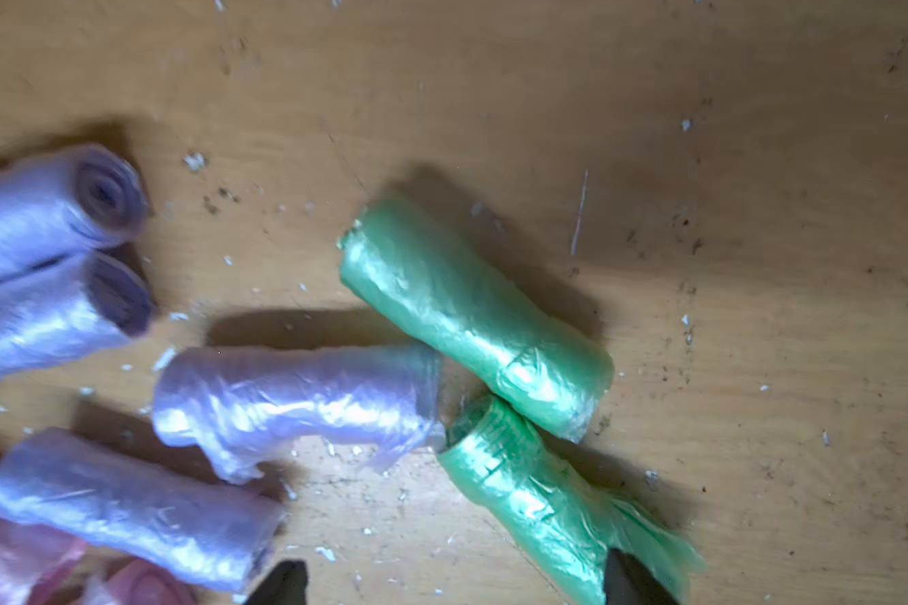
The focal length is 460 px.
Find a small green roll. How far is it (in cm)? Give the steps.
Location: (561, 517)
Edges: (531, 558), (588, 483)
Size in pixels = √((588 − 531)² + (558 − 483)²) = 94 px
Actual size ≈ 3.5 cm
Distance = focal length × actual size ÷ size in pixels = 460 × 3.5 ÷ 94 = 17.1 cm
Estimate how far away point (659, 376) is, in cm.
19.5
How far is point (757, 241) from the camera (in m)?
0.185
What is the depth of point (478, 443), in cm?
17.0
